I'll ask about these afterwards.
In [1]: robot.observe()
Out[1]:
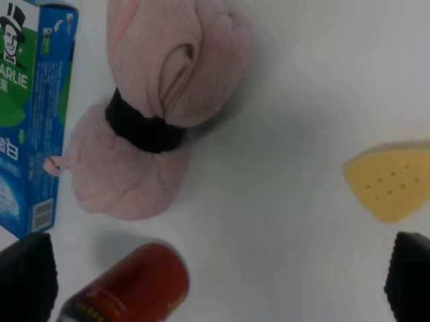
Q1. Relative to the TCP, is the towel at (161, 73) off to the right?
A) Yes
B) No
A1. B)

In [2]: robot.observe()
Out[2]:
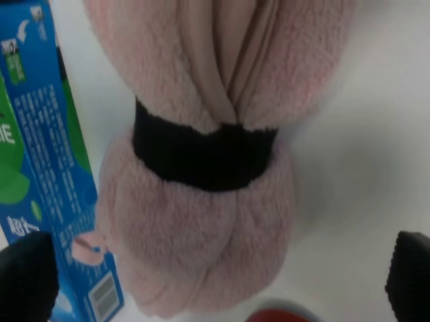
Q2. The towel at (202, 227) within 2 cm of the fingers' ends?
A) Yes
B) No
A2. B)

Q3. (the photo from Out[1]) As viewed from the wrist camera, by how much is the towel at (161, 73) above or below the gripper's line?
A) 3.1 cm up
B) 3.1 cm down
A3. A)

